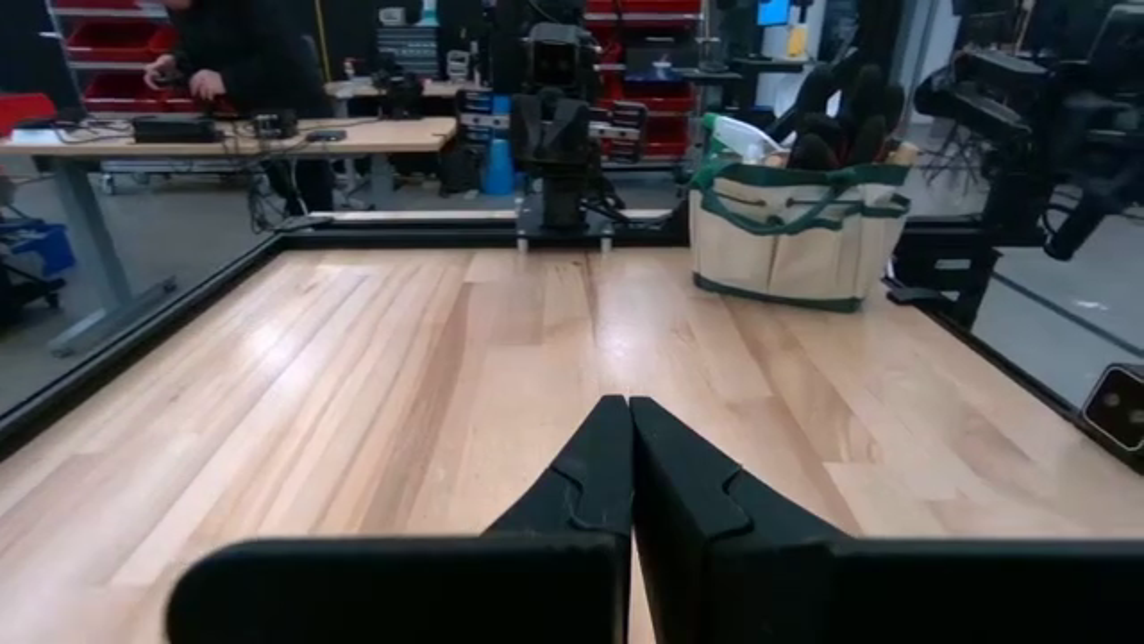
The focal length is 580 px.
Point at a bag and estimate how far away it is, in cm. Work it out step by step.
Position in the image: (796, 229)
Opposite edges: (692, 235), (897, 238)
Span in pixels = √((897 − 692)² + (238 − 235)²) = 205 px
Real span ≈ 19.4 cm
Distance from the camera = focal length × real span / span in pixels = 580 × 19.4 / 205 = 54.9 cm
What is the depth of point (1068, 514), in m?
0.330
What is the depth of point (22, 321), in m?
2.435
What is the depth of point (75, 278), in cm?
284.5
